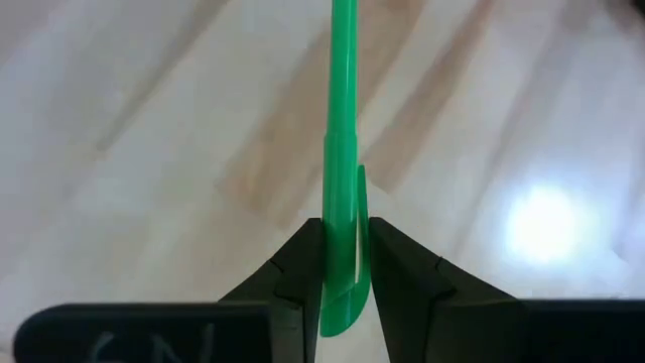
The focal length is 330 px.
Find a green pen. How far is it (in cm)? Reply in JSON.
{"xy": [348, 280], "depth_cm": 10.1}
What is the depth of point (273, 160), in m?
0.16
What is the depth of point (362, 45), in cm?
18.5
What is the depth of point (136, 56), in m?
0.14
